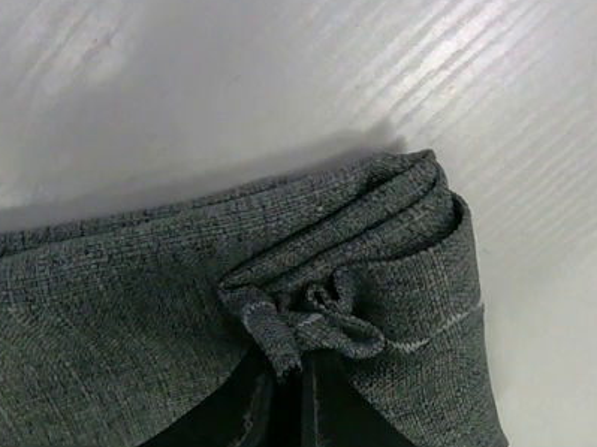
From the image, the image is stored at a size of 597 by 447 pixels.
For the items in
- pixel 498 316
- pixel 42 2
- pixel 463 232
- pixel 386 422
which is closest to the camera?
pixel 386 422

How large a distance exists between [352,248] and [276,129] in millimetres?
31

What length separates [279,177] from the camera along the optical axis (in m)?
0.135

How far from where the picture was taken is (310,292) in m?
0.134

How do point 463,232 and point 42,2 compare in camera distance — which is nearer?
point 42,2

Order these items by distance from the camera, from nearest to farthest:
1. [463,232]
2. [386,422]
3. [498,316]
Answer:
[386,422]
[463,232]
[498,316]

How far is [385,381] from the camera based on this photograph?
0.460ft

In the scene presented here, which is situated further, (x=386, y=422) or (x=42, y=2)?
(x=42, y=2)

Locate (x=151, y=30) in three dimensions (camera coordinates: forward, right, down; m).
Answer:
(0.119, -0.029, -0.037)

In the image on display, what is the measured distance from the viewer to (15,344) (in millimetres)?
135

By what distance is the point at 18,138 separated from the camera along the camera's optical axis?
4.79 inches

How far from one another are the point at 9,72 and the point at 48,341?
60mm

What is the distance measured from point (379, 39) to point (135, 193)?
0.202ft

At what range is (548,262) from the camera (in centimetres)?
15.9

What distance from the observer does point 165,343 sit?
0.142m

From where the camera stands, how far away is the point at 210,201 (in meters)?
0.131

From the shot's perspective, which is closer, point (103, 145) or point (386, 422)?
point (386, 422)

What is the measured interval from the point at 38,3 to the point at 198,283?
0.210 ft

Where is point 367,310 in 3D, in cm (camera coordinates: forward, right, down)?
(13.7, 1.6, 2.0)

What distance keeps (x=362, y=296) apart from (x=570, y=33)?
0.076 meters

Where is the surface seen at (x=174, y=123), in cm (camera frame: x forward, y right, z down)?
(12.6, -2.6, -2.1)

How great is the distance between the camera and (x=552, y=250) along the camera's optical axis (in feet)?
0.516

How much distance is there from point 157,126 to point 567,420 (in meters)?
0.155
